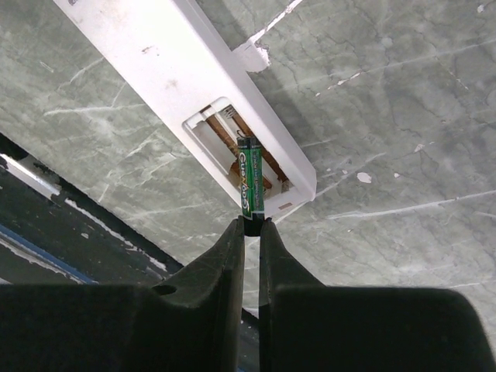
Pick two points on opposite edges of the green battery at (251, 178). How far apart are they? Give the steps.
Real size ≈ 4.1 cm
Edges: (249, 136), (254, 235)
Apparent size = √((254 − 249)² + (235 − 136)²) = 99 px
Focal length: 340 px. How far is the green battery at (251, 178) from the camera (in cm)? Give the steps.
Distance from the camera = focal length × real size / apparent size = 340 × 4.1 / 99 = 14.1 cm
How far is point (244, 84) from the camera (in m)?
0.131
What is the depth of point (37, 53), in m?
0.145
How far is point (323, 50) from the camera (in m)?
0.132
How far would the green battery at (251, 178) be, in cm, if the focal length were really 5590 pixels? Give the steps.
Distance from the camera = focal length × real size / apparent size = 5590 × 4.1 / 99 = 231.5 cm
